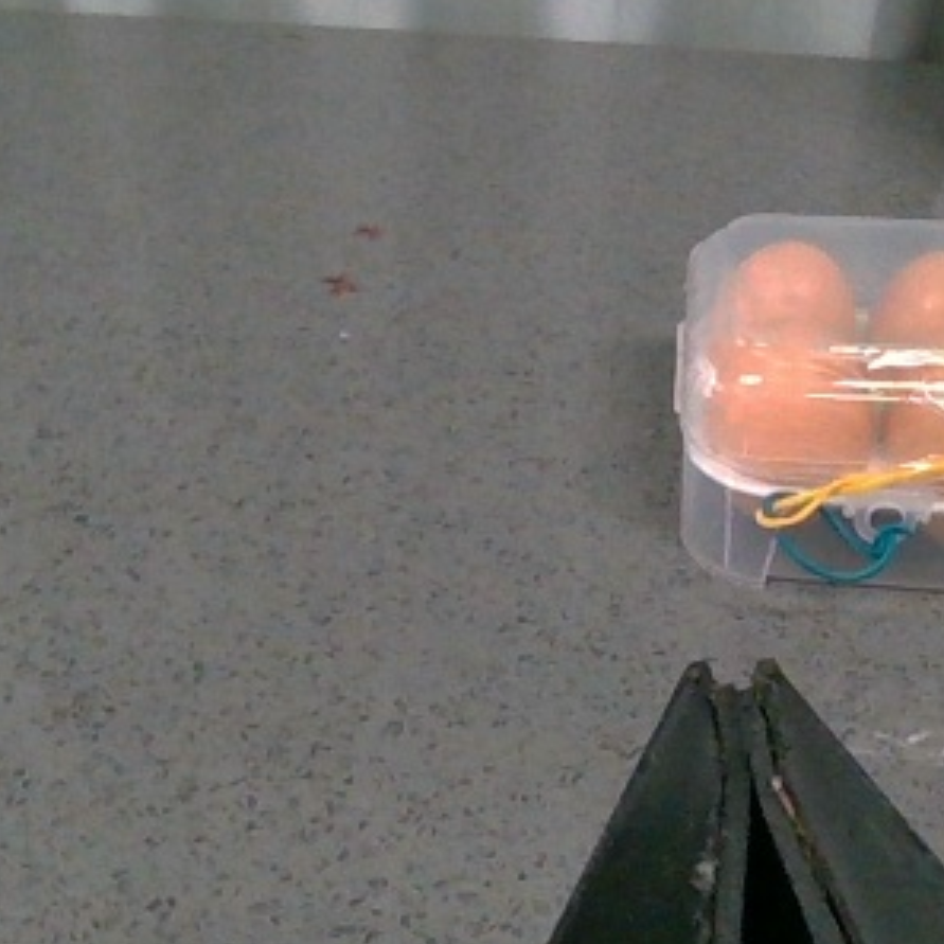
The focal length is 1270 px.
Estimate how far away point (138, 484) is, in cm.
35.3
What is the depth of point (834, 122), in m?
0.65
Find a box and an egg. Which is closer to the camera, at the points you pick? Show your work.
Box: pixel (878, 392), depth ≈ 30.7 cm
Egg: pixel (786, 294), depth ≈ 34.5 cm
Depths: 30.7 < 34.5
Closer: box
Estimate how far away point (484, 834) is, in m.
0.26
